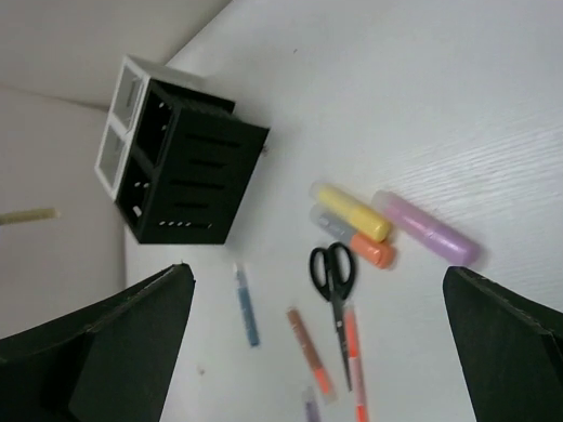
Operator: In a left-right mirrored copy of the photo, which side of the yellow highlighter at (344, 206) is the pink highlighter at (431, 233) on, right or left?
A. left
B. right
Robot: A
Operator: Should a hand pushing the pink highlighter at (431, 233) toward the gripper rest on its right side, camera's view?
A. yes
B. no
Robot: A
